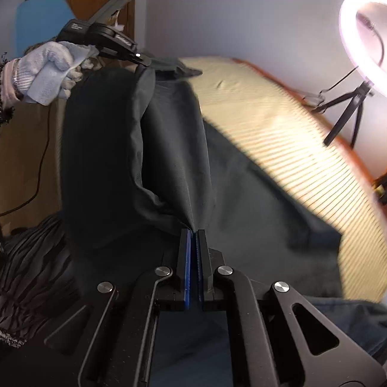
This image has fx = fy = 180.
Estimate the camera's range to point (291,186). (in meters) 0.246 meters
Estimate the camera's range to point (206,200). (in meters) 0.154 meters
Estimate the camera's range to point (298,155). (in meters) 0.287 meters
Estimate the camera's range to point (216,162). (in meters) 0.244 meters
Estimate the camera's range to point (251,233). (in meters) 0.204 meters
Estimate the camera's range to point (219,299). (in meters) 0.067 meters
